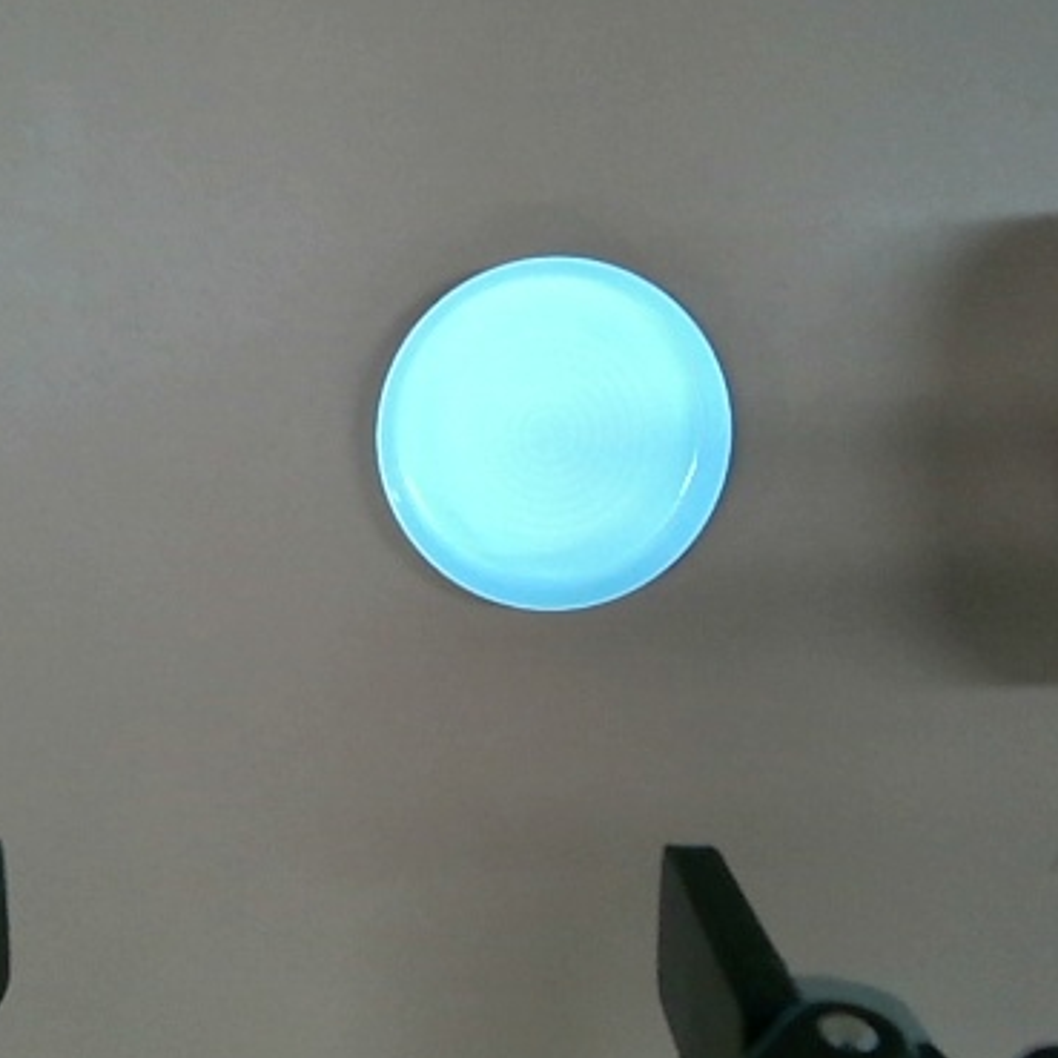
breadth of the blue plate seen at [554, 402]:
19cm
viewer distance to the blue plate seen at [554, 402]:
60cm
